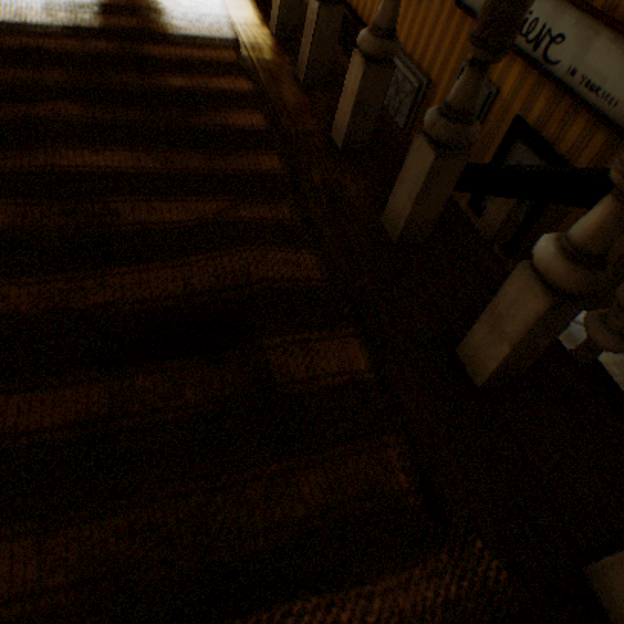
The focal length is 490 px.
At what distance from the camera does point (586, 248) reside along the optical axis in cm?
62

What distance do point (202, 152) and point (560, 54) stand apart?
261cm

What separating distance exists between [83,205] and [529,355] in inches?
31.5

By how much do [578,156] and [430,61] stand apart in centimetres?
169

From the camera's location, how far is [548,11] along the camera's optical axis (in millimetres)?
2708

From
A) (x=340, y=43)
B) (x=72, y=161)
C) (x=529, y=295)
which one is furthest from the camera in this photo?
(x=340, y=43)

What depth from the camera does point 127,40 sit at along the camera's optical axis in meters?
1.29

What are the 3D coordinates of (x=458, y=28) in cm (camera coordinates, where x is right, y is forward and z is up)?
(110, 347, 215)

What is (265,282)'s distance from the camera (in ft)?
2.62

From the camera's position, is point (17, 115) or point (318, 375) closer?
point (318, 375)

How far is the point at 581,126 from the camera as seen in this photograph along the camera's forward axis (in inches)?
106

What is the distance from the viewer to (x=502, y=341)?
767 mm

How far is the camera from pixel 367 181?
3.76ft

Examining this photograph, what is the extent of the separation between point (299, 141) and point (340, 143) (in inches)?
4.1

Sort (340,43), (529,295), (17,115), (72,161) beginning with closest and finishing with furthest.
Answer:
(529,295), (72,161), (17,115), (340,43)

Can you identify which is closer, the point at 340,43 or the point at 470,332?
the point at 470,332

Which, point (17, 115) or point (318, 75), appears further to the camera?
point (318, 75)

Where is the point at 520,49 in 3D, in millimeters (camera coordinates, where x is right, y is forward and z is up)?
(1326, 2938, 1674)

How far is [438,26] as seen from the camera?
367 centimetres

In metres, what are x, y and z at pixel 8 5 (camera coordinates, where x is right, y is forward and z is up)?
(-0.87, 1.28, 0.88)

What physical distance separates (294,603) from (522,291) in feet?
1.60

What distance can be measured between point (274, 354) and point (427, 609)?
36 cm

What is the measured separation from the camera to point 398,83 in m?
4.27
